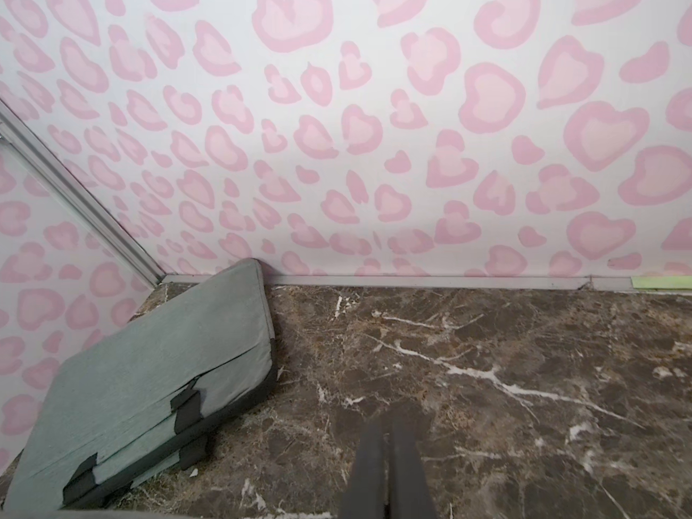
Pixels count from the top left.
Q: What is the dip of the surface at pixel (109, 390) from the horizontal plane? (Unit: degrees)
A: 1
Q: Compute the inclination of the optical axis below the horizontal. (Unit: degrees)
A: 39
